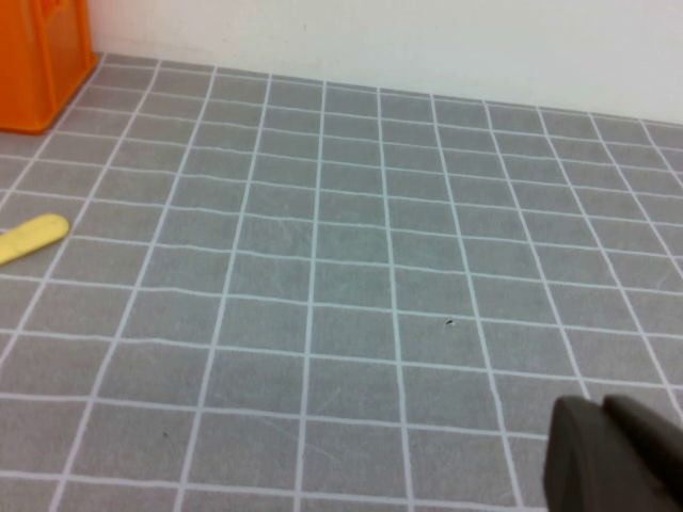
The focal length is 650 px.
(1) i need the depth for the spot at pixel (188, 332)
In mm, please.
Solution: 368mm
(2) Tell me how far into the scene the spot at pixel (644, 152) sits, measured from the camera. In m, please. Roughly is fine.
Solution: 0.61m
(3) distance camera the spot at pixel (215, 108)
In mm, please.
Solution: 574mm
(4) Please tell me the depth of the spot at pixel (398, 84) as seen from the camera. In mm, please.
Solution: 650mm
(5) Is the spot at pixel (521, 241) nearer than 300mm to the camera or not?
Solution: nope
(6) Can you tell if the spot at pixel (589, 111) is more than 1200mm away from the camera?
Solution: nope
